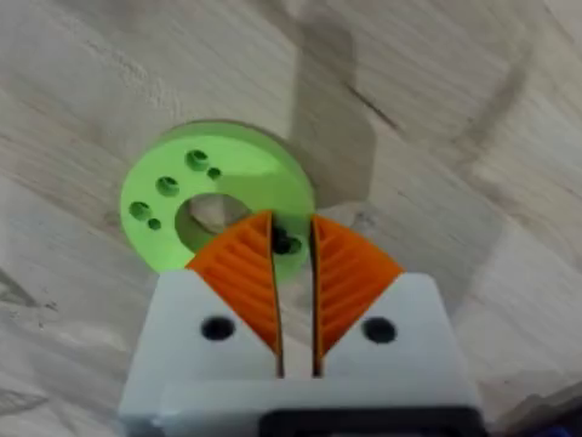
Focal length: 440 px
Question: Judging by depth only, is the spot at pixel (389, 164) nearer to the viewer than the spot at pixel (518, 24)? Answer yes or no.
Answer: No.

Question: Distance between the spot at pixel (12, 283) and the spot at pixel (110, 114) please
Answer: Approximately 132 millimetres.

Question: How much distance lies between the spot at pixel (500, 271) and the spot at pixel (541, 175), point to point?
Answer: Approximately 57 millimetres.

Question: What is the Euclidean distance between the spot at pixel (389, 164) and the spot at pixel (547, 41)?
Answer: Approximately 75 millimetres.

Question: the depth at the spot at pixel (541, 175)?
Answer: Approximately 198 millimetres.

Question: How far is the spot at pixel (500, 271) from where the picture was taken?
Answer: Approximately 231 millimetres.

